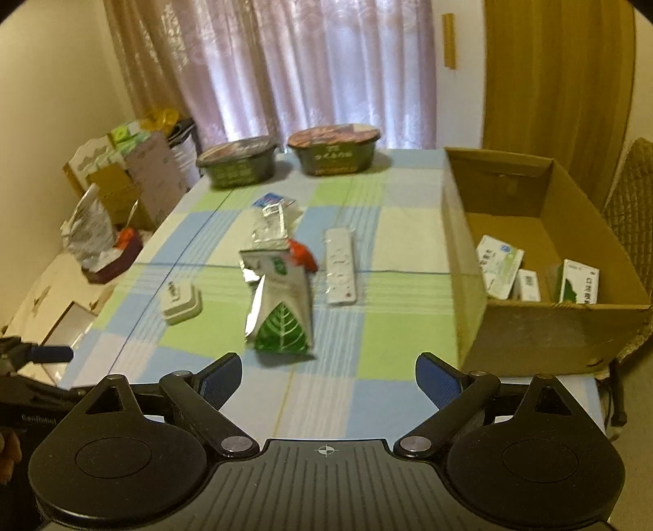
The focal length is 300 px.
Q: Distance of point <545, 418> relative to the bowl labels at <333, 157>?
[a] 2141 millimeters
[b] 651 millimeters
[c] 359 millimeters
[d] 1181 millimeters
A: b
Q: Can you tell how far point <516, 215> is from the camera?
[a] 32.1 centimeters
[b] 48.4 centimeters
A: b
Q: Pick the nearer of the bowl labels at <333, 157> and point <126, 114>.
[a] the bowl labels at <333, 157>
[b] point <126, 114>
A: a
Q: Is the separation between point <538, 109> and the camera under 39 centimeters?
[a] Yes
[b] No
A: b
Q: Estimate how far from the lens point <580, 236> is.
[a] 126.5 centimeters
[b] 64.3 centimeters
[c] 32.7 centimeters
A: c
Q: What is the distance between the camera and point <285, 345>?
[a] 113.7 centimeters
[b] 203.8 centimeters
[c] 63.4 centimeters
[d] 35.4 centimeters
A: d
